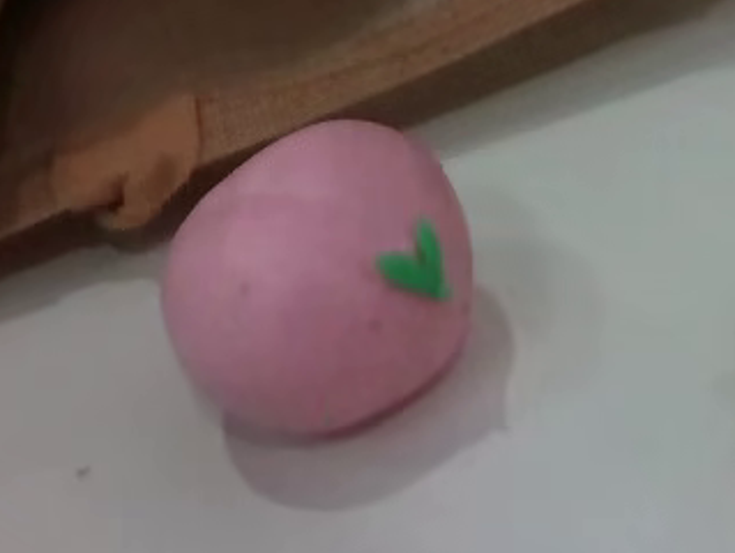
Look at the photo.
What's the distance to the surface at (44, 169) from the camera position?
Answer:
It's 33.8 cm away.
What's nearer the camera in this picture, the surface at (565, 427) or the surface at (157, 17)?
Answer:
The nearer one is the surface at (565, 427).
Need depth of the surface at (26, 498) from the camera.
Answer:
Its depth is about 28.3 cm.
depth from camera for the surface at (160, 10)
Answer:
About 36.5 cm.
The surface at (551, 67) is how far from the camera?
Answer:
33.1 cm or so.
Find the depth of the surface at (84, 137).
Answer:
Its depth is about 34.1 cm.
